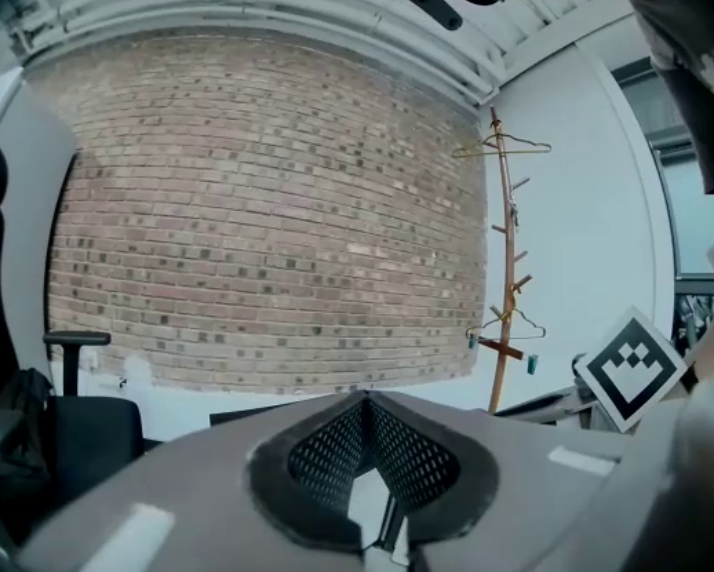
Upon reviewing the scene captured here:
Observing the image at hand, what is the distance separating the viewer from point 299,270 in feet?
3.01

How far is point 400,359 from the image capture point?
3.620ft

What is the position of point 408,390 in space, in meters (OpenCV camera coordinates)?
(0.303, 0.620, 1.124)

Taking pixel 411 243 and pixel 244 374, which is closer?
pixel 244 374

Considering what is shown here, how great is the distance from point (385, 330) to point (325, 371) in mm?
368

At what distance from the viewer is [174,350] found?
719mm

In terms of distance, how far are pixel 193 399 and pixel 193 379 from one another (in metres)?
0.10

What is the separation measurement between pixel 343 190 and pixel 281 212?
0.32 m

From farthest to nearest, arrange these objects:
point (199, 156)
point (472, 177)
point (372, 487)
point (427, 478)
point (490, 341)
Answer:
point (472, 177), point (199, 156), point (490, 341), point (372, 487), point (427, 478)

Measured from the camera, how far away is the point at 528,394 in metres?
0.98

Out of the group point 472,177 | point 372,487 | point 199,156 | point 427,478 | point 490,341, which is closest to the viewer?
point 427,478

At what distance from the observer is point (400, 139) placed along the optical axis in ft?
3.63

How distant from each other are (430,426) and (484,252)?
1599mm

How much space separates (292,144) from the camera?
0.89 meters

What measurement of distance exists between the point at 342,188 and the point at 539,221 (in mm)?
1234

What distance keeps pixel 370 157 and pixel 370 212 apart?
323 mm

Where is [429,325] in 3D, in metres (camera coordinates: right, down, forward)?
(0.427, 0.236, 1.175)

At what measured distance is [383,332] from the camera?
1.07 meters

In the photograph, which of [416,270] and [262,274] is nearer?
[262,274]

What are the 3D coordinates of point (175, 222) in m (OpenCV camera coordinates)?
(-0.777, -0.277, 0.721)

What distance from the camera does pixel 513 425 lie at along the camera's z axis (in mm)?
59

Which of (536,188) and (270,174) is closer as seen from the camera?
(270,174)

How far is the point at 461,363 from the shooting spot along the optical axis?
50.29 inches
